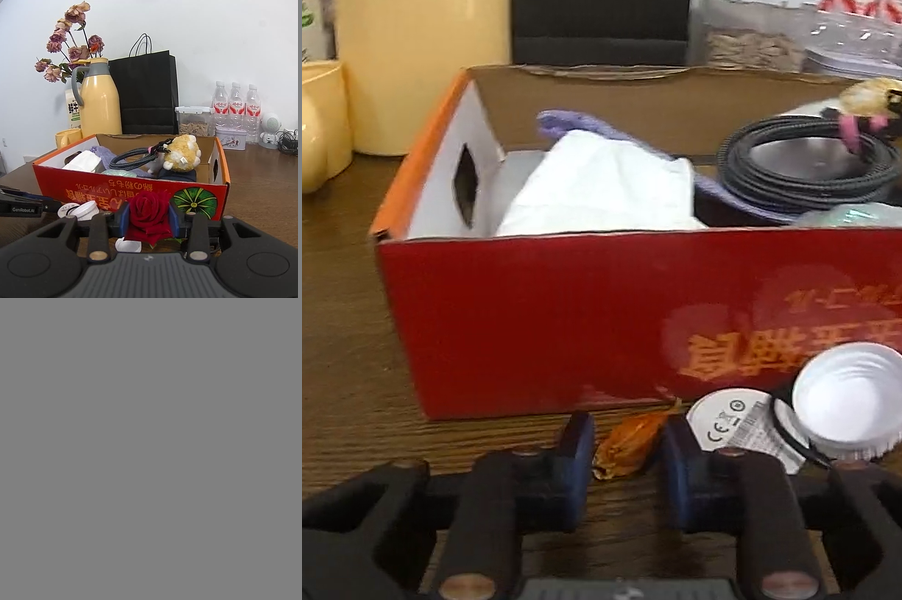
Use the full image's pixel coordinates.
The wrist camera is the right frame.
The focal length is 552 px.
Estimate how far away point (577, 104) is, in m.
0.34
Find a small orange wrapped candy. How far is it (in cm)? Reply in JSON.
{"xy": [631, 438], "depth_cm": 16.2}
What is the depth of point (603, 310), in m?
0.15
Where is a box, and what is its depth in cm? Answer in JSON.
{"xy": [708, 302], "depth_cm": 15.9}
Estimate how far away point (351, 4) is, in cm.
31.2
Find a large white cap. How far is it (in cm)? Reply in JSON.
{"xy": [852, 401], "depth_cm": 16.4}
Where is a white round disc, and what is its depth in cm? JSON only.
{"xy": [730, 420], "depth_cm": 17.1}
